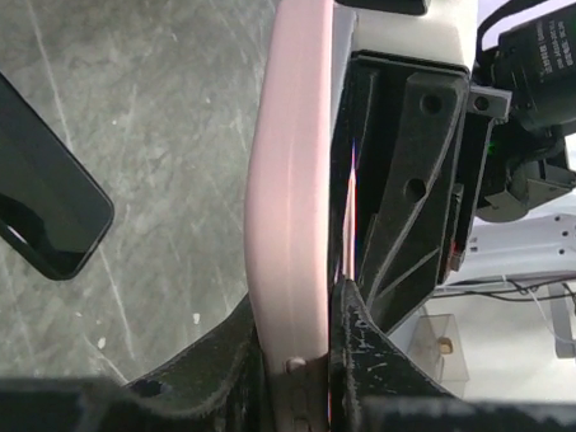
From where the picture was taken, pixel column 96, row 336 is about 40 centimetres away.
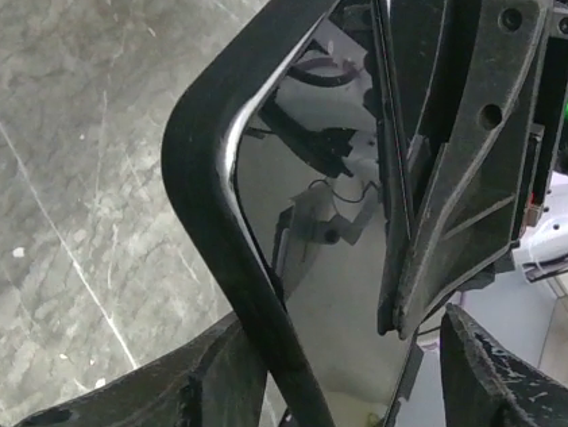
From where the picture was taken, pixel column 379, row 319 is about 18 centimetres away.
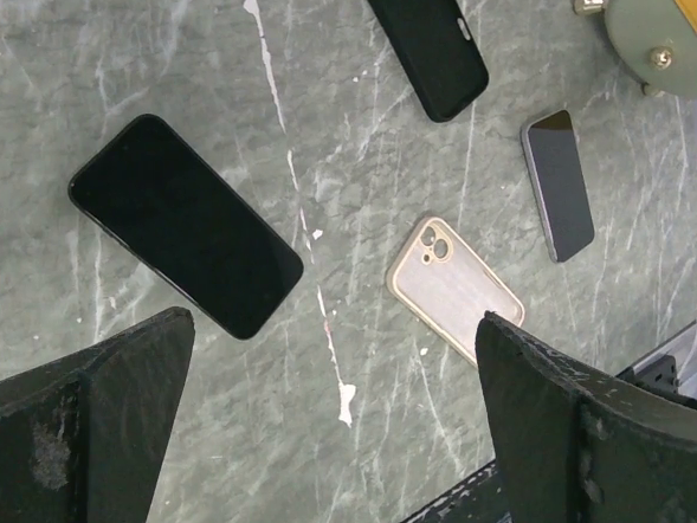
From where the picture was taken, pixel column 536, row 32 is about 50 centimetres away.
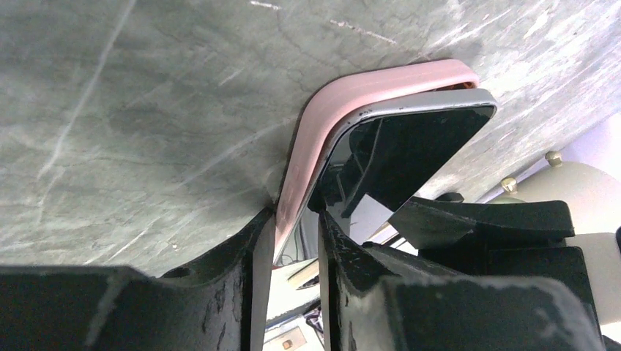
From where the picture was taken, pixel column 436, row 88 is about 11 centimetres away.
